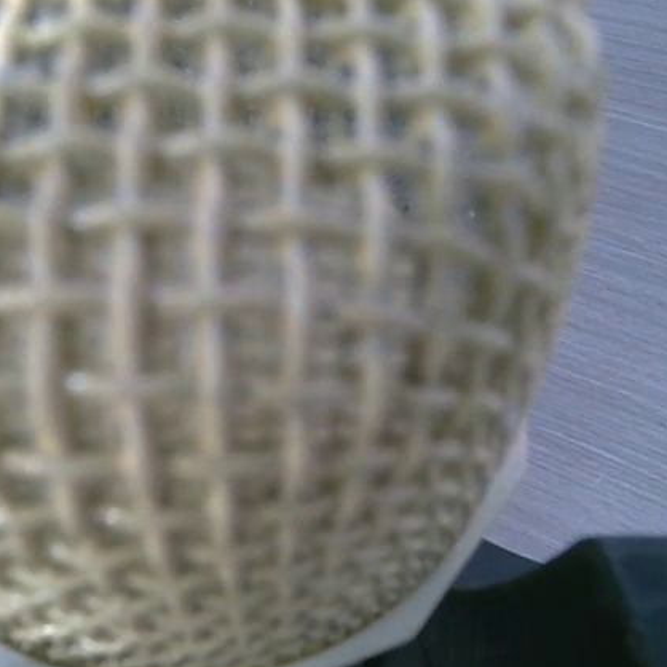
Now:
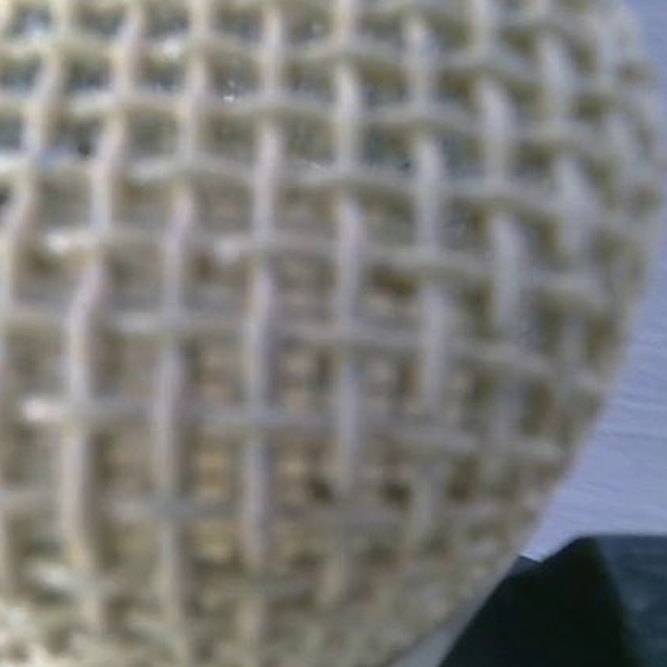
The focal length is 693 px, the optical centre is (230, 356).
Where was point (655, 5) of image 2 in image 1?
out of view
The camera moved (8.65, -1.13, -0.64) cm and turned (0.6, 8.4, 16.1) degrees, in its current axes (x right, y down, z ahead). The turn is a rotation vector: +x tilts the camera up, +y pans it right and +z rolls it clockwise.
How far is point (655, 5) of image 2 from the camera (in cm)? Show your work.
Match in image 1: out of view, so can't triangulate
Depth by eye ≈ 43.1 cm
